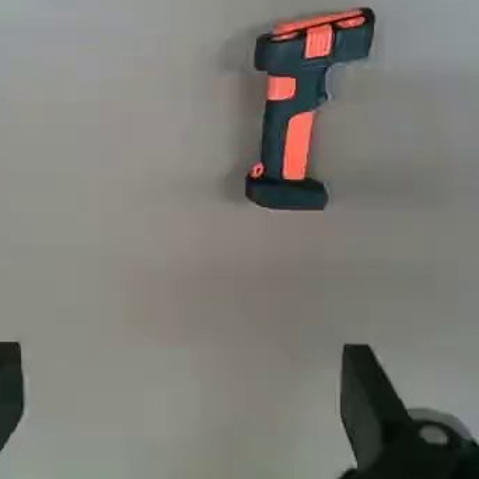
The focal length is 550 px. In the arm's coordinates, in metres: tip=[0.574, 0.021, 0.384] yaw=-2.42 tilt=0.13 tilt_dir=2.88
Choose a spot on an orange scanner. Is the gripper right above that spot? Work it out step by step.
Orange scanner: pixel (304, 107)
Spot straight below the gripper: (182, 136)
Gap right in the picture ≈ 0.110 m
Gap up in the picture ≈ 0.030 m
Picture right, in the arm's axes = (cos(yaw), sin(yaw)) = (cos(-2.42), sin(-2.42)) = (-0.751, -0.661)
Picture up, in the arm's axes = (-sin(yaw), cos(yaw)) = (0.661, -0.751)
Move = gap right · picture right + gap up · picture up = 0.110 · (-0.751, -0.661) + 0.030 · (0.661, -0.751) = (-0.063, -0.095) m
Goal = tip + move = (0.574, 0.021) + (-0.063, -0.095) = (0.511, -0.074) m
Length of the move = √((-0.063)² + (-0.095)²) = 0.114 m
Lined up (within 0.02 m)? 0.114 ≥ 0.02, so no
